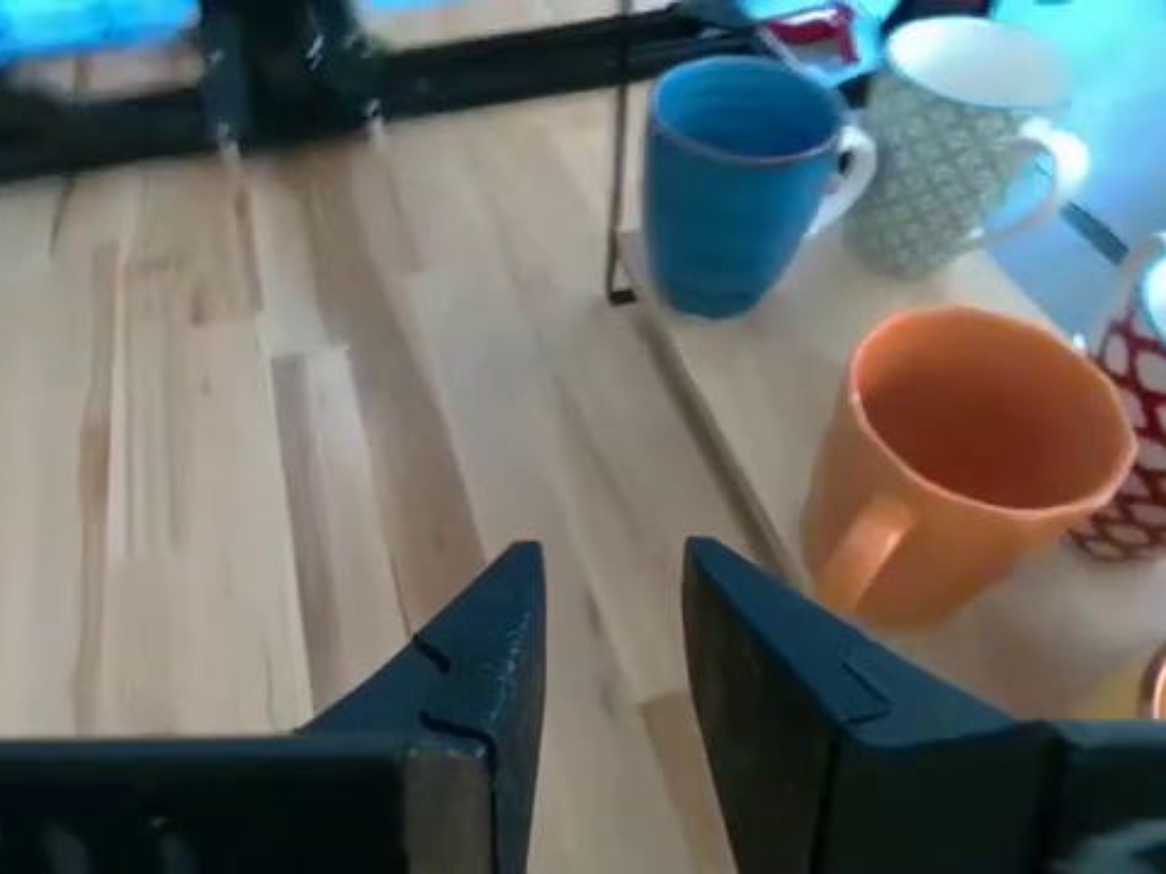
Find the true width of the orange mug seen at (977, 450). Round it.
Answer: about 11 centimeters
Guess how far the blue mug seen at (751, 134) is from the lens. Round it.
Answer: about 38 centimeters
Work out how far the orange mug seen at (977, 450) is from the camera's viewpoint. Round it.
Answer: about 30 centimeters
